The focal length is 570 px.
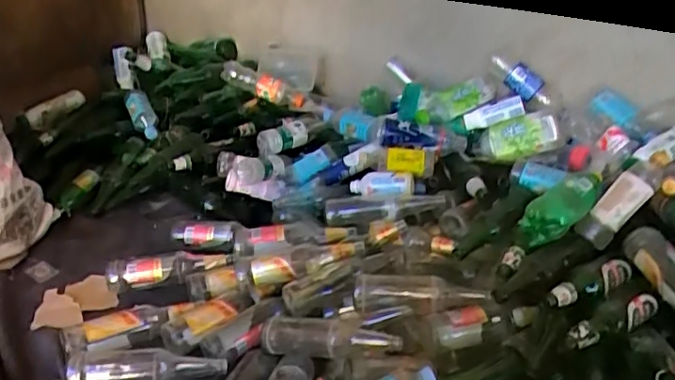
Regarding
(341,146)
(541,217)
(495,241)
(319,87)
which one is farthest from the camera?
(319,87)

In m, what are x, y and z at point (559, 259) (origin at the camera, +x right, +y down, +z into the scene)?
(0.408, 0.127, 1.049)

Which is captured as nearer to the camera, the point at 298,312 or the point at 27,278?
the point at 298,312

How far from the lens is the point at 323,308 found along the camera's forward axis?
109.7 cm

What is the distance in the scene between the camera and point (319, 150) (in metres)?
1.48

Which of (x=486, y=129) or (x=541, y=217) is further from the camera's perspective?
(x=486, y=129)

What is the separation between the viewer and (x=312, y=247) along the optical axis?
3.852ft

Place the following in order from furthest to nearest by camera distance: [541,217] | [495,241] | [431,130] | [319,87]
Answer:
1. [319,87]
2. [431,130]
3. [495,241]
4. [541,217]

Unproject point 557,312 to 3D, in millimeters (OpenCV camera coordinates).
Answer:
(379, 212, 988)

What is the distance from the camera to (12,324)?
1.15 m

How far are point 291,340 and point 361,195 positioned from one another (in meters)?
0.39

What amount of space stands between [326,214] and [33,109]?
36.05 inches

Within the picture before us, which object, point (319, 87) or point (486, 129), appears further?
point (319, 87)

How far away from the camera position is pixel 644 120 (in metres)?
1.23

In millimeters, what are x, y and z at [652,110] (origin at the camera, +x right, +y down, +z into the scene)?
(680, -171, 1233)

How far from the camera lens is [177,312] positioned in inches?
43.13

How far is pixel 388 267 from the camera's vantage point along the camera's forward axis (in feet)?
3.76

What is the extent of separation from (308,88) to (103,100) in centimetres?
57.7

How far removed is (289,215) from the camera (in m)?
1.33

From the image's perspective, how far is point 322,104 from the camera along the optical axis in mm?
1644

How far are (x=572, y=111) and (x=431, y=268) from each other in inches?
20.31

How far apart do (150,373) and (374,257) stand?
46.9 centimetres

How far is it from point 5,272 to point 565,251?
3.752 ft
